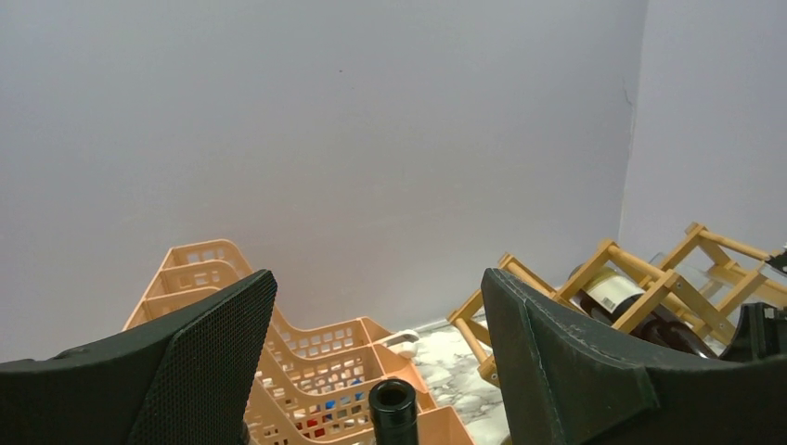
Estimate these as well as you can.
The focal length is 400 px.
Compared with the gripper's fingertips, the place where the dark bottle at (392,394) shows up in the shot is lower.
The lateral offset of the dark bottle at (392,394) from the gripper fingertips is 0.4 cm right.
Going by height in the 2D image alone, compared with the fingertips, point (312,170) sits higher.
